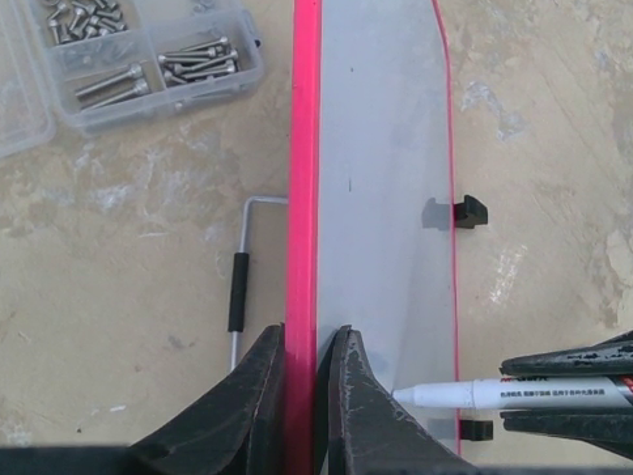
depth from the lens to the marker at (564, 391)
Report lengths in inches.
6.5 inches.
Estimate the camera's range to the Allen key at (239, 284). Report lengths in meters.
0.378 meters.
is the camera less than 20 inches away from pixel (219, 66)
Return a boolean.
True
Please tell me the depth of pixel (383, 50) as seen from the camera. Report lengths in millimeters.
214 millimeters.
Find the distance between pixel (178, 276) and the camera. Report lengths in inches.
14.9 inches.
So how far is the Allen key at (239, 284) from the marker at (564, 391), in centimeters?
24.7 centimeters.
